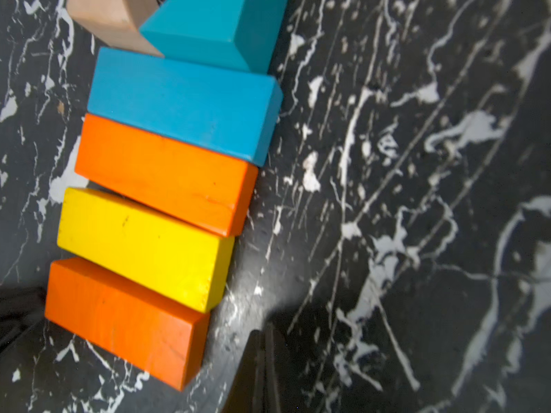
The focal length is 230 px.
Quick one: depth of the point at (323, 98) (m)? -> About 0.095 meters.
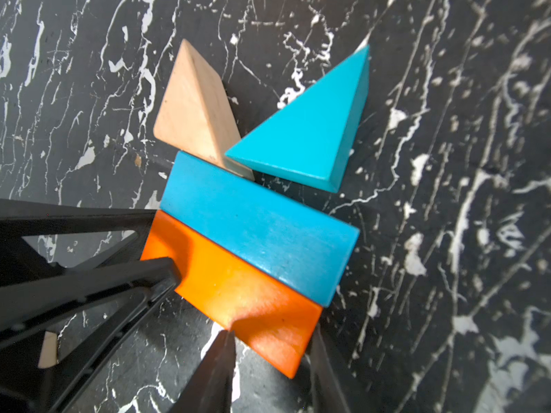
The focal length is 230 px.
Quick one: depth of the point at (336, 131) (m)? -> About 0.072 meters.
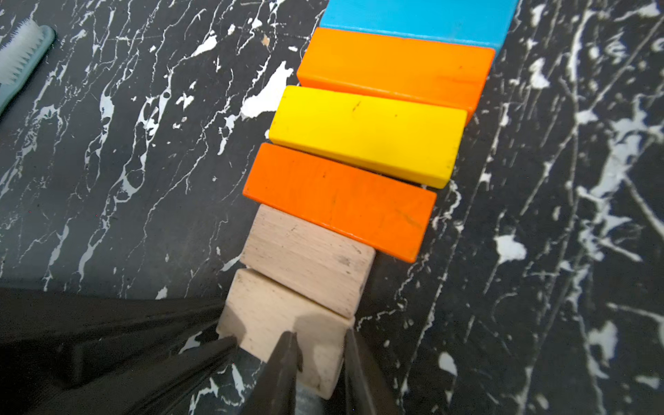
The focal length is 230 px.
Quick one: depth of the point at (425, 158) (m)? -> About 0.096 meters.
